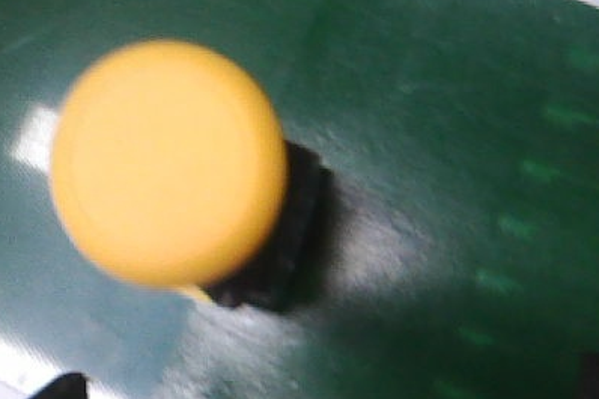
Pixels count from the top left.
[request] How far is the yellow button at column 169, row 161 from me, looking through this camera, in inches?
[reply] roughly 4.0 inches
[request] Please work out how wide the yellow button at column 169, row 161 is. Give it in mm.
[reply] roughly 34 millimeters
